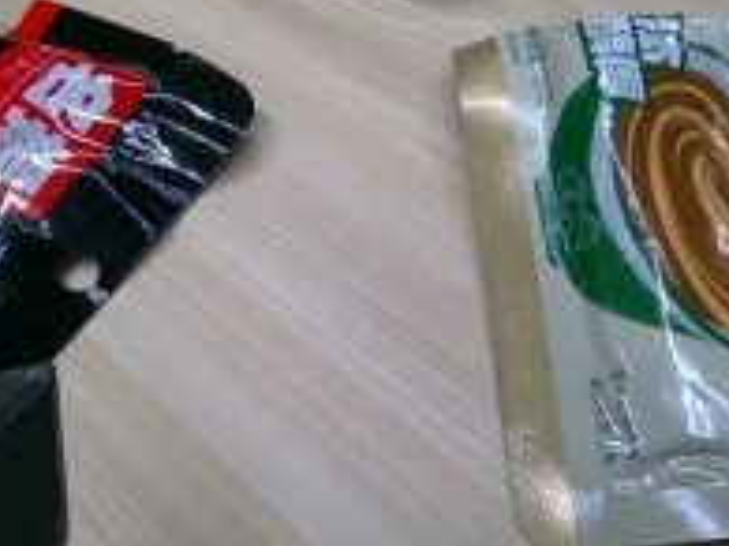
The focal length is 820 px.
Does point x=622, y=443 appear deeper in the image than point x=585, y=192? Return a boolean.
false
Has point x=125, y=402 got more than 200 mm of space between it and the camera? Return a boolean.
false
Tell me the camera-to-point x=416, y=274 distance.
167 mm
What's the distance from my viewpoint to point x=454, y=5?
221 mm
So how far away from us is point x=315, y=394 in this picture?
150 mm
